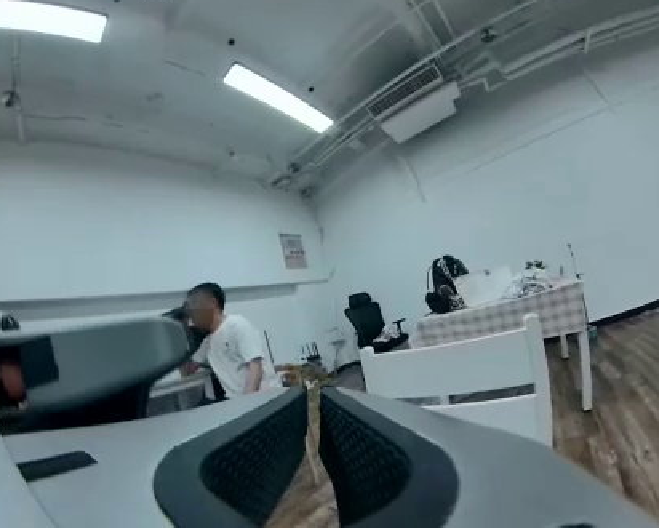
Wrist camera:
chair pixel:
column 461, row 370
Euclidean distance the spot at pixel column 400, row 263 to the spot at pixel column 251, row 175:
249 cm.
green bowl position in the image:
Not visible.
